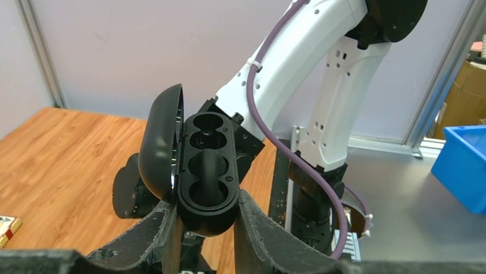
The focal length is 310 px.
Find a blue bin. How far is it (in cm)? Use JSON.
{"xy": [469, 169], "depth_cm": 58.9}
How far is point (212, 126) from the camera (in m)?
0.150
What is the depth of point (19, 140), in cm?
79.6
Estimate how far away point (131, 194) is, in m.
0.309
